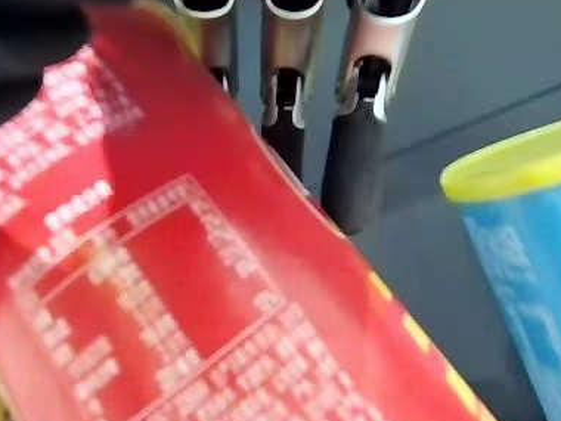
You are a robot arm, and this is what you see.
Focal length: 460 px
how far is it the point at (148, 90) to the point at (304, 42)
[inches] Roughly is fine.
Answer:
That's roughly 2 in.
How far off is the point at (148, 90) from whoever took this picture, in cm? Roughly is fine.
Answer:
Somewhere near 9 cm.
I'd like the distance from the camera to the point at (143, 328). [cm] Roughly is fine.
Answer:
The depth is 7 cm.
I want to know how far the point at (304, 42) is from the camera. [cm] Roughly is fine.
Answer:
Estimated at 13 cm.
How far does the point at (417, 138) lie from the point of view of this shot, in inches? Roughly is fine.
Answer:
Close to 12 in.
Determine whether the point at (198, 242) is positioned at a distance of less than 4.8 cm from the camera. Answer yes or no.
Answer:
no
